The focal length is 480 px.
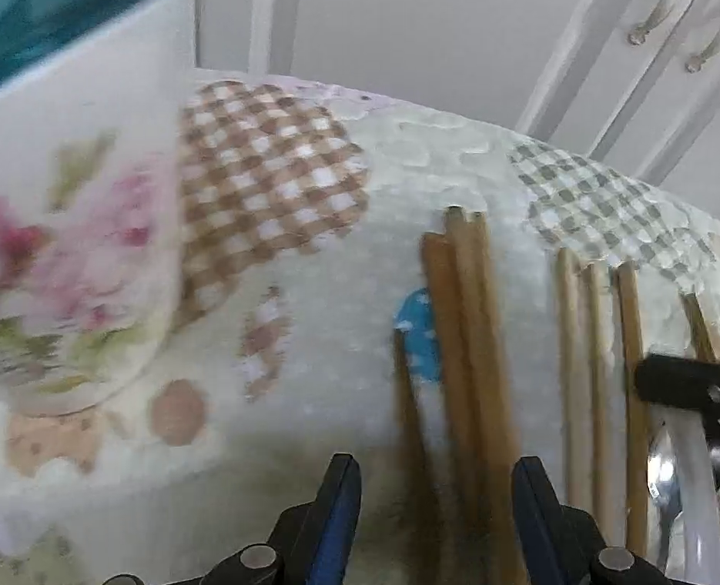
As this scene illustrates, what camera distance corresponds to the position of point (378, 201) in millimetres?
195

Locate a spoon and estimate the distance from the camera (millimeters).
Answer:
(663, 493), 133 millimeters

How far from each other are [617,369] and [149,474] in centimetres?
17.2

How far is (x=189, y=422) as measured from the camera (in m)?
0.135

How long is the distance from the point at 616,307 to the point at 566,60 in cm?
32.1

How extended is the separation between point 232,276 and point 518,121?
40.1 centimetres

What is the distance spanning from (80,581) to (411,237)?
169 millimetres

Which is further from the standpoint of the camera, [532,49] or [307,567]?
[532,49]

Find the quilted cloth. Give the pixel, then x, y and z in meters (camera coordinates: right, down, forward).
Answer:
(326, 162), at (-0.016, -0.058, 0.204)

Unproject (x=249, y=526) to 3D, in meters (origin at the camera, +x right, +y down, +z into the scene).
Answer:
(-0.033, 0.064, 0.120)

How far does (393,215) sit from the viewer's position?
192 millimetres

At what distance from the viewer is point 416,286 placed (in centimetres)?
17.4

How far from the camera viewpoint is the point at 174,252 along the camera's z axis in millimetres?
136

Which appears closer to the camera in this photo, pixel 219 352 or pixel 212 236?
pixel 219 352

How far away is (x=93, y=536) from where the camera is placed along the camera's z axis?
11.0 cm

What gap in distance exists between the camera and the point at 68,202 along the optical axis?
0.074m

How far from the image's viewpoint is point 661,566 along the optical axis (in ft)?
0.391

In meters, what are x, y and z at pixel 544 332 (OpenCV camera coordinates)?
(0.070, 0.014, 0.170)

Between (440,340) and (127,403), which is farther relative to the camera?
(440,340)
